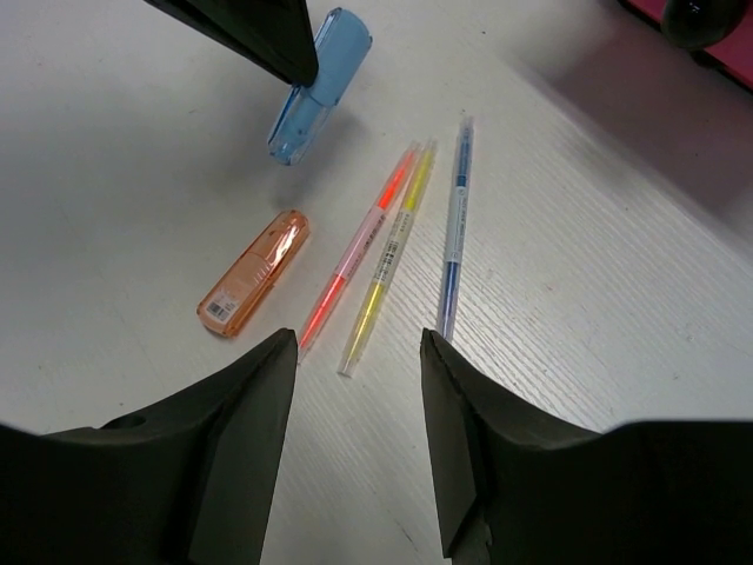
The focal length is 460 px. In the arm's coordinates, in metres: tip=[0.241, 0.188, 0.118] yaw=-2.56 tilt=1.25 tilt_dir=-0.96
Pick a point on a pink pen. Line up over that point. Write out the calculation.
Pink pen: pixel (372, 223)
Where the gripper would land: (384, 389)
Offset right in the image ≈ -0.007 m
Offset up in the image ≈ 0.095 m
Image right, in the arm's axes = (cos(yaw), sin(yaw)) = (cos(-2.56), sin(-2.56)) = (-0.836, -0.549)
Image up, in the arm's axes = (-sin(yaw), cos(yaw)) = (0.549, -0.836)
Move = offset right × image right + offset up × image up = -0.007 × (-0.836, -0.549) + 0.095 × (0.549, -0.836) = (0.058, -0.076) m
Goal = tip + move = (0.241, 0.188) + (0.058, -0.076) = (0.299, 0.112) m
Distance to move = √(0.058² + (-0.076)²) = 0.096 m
Already lined up (within 0.02 m)? 0.096 ≥ 0.02, so no
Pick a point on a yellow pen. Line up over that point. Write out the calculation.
Yellow pen: pixel (419, 179)
Where the gripper would land: (384, 389)
Offset right in the image ≈ 0.021 m
Offset up in the image ≈ 0.124 m
Image right, in the arm's axes = (cos(yaw), sin(yaw)) = (cos(-2.56), sin(-2.56)) = (-0.836, -0.549)
Image up, in the arm's axes = (-sin(yaw), cos(yaw)) = (0.549, -0.836)
Move = offset right × image right + offset up × image up = 0.021 × (-0.836, -0.549) + 0.124 × (0.549, -0.836) = (0.051, -0.115) m
Goal = tip + move = (0.241, 0.188) + (0.051, -0.115) = (0.292, 0.073) m
Distance to move = √(0.051² + (-0.115)²) = 0.126 m
Already lined up (within 0.02 m)? 0.126 ≥ 0.02, so no
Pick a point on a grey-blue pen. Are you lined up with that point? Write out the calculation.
Grey-blue pen: pixel (459, 197)
Where the gripper would land: (384, 389)
Offset right in the image ≈ 0.044 m
Offset up in the image ≈ 0.109 m
Image right, in the arm's axes = (cos(yaw), sin(yaw)) = (cos(-2.56), sin(-2.56)) = (-0.836, -0.549)
Image up, in the arm's axes = (-sin(yaw), cos(yaw)) = (0.549, -0.836)
Move = offset right × image right + offset up × image up = 0.044 × (-0.836, -0.549) + 0.109 × (0.549, -0.836) = (0.023, -0.115) m
Goal = tip + move = (0.241, 0.188) + (0.023, -0.115) = (0.264, 0.073) m
Distance to move = √(0.023² + (-0.115)²) = 0.117 m
Lined up (within 0.02 m)? 0.117 ≥ 0.02, so no
